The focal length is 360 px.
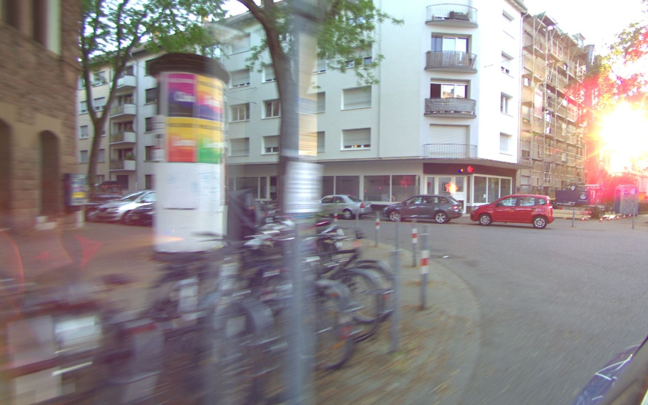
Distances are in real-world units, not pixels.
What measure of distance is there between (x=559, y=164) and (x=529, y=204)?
20.0m

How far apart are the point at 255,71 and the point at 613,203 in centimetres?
3111

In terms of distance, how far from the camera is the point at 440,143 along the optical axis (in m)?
22.6

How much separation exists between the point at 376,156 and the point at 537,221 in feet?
33.9

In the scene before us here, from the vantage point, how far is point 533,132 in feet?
95.3

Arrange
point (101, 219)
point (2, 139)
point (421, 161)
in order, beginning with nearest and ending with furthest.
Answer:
1. point (2, 139)
2. point (101, 219)
3. point (421, 161)

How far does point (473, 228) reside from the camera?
15.0 m

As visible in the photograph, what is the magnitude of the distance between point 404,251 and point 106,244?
7.66 metres

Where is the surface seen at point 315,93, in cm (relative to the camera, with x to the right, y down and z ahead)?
(-5, -67, 227)

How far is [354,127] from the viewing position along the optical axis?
2471 centimetres

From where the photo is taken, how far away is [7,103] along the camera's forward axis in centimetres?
922

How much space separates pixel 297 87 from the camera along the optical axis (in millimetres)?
2191

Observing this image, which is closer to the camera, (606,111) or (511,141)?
(511,141)

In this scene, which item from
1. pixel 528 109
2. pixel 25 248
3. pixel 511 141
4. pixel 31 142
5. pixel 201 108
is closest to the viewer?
pixel 201 108

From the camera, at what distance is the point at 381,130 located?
23.3 m

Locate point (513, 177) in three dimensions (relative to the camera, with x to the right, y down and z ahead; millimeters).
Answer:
(14070, -1813, 26700)

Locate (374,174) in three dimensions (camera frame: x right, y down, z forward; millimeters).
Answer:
(3772, -1969, 26498)

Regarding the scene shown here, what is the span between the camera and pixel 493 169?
80.3 feet

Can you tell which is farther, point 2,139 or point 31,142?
point 31,142

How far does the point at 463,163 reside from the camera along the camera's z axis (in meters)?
22.7

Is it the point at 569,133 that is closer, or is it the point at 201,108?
the point at 201,108

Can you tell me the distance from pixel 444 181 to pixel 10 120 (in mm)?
25655

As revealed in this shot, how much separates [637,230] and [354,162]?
48.2ft
